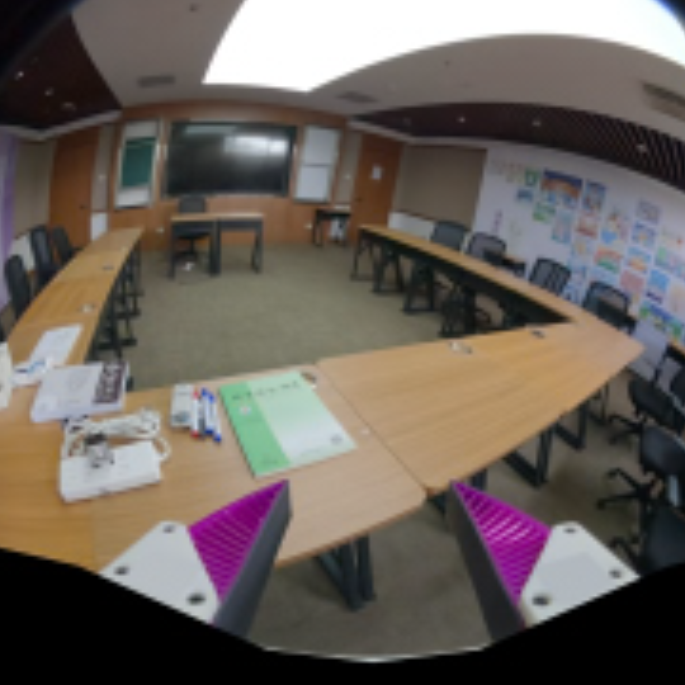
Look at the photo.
Question: Can you measure the wooden table seen at column 443, row 393 to the point at column 549, row 371? (in m) Return JSON.
Answer: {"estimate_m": 0.57}

Question: By how much does the camera's distance to the point at column 424, row 173 exceed its distance to the point at column 431, row 260? (in m) Return JSON.
Answer: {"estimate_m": 2.97}

Question: Depth comparison between the wooden table seen at column 443, row 393 and the point at column 549, row 371: which is farther? Return JSON.
Answer: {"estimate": "point at column 549, row 371"}

Question: What's the range from the camera to the point at column 359, row 249? (in m) Return JSON.
Answer: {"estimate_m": 4.28}

Question: what depth is the point at column 565, row 332 at
(in m) Return JSON.
Answer: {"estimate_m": 1.56}

Question: Is the point at column 237, row 332 or the point at column 352, row 192 the nearer one? Return JSON.
Answer: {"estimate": "point at column 237, row 332"}

Question: Between the point at column 359, row 249 and the point at column 424, row 173, how far is it? (in m) Return JSON.
Answer: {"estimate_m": 3.27}

